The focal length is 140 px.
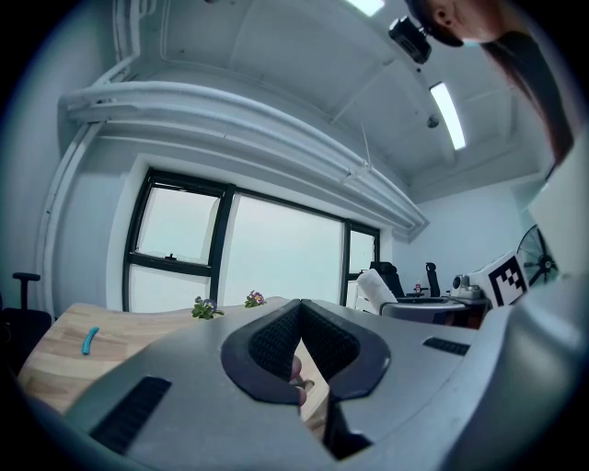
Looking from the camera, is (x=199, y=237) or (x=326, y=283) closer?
(x=199, y=237)

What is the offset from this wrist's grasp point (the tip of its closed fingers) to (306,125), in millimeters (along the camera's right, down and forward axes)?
(65, -839, 743)

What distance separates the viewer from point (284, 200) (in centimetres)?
160.5

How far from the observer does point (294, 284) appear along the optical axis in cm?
158.4

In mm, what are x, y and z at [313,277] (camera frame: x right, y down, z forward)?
(224, 557, 1720)

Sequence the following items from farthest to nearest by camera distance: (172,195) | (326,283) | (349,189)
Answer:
(326,283) > (349,189) > (172,195)

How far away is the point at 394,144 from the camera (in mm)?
1997

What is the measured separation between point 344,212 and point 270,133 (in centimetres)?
129.8

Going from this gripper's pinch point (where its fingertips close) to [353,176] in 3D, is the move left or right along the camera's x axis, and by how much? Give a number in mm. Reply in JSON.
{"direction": "right", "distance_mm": 585}

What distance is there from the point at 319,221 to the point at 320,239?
0.254 metres

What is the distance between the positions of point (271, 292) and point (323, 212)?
1.216 m

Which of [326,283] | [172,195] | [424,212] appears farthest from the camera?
[424,212]

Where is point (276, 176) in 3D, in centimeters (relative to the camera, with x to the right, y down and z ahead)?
(-18.9, -56.7, 129.3)

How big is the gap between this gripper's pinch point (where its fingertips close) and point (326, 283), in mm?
1852

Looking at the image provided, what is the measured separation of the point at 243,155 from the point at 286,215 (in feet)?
2.676

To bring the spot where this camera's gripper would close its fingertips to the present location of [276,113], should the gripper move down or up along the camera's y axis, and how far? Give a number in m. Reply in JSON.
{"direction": "up", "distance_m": 0.857}

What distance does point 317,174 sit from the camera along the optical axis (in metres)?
1.431

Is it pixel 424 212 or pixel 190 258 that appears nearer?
pixel 190 258

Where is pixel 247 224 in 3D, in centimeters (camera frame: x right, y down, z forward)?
(-51.5, -9.6, 141.8)

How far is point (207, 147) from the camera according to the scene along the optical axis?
991 millimetres

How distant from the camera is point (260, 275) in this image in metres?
1.423

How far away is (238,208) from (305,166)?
0.807 m

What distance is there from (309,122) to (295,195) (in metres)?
1.031

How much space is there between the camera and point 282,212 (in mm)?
1631

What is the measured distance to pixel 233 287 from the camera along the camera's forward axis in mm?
1278

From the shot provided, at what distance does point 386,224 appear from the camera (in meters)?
2.159

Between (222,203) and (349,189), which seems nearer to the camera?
(222,203)
